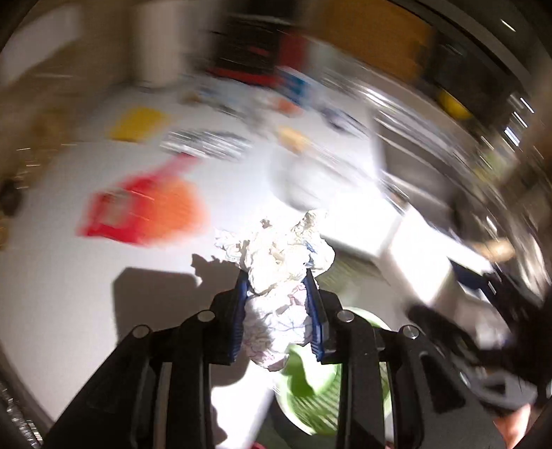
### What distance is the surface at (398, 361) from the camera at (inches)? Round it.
2

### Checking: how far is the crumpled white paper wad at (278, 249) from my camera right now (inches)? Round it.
4

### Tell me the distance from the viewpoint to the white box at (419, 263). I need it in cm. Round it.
13

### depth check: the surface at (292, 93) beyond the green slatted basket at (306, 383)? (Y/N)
Y

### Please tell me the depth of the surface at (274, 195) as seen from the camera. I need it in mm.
287

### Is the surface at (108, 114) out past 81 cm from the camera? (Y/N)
N

